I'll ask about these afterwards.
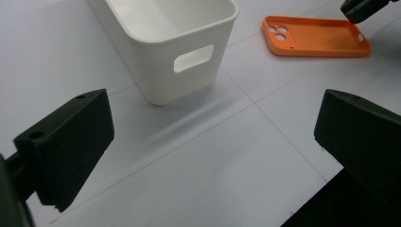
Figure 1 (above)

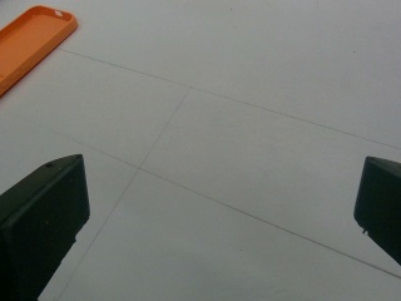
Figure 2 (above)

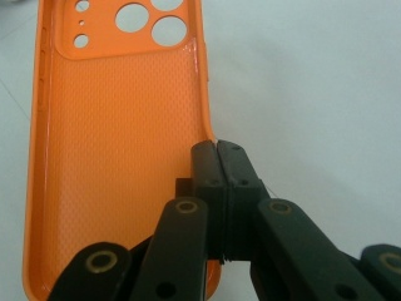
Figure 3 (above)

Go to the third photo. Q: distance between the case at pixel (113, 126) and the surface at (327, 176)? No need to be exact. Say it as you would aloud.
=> Fourteen centimetres
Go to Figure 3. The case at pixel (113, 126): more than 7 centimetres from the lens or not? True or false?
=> True
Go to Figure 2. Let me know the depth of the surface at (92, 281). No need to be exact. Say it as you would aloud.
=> Eighteen centimetres
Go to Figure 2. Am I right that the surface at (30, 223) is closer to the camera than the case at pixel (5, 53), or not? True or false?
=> True
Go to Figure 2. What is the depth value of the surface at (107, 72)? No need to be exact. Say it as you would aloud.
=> Twenty-eight centimetres
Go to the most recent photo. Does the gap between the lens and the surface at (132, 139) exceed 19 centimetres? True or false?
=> False
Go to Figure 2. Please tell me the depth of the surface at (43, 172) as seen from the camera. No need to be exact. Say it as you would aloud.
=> Eight centimetres
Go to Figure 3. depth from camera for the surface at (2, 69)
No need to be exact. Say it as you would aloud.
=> Twenty-two centimetres
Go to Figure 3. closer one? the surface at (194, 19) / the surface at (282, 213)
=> The surface at (282, 213)
